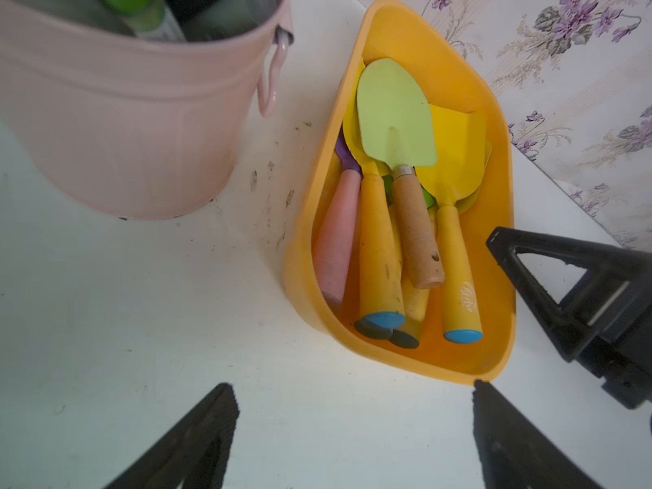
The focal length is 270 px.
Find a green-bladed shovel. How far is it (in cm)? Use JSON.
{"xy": [392, 122], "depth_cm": 23.3}
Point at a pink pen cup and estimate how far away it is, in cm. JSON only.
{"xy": [121, 126], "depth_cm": 8.2}
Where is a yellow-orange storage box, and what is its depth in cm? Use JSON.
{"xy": [299, 263], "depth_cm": 12.1}
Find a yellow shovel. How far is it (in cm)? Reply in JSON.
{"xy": [455, 271], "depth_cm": 19.8}
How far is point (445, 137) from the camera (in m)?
0.259
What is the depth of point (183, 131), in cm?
9.2
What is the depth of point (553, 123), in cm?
42.2
